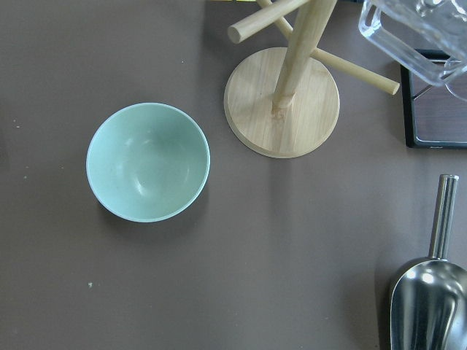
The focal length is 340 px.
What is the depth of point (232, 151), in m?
0.432
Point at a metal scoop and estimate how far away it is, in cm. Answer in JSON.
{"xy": [427, 306], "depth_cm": 37.9}
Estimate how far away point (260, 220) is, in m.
0.416
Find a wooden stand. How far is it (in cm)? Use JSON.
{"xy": [282, 102], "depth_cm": 41.0}
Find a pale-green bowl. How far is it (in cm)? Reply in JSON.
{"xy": [149, 162], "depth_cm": 41.6}
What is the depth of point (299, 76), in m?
0.347
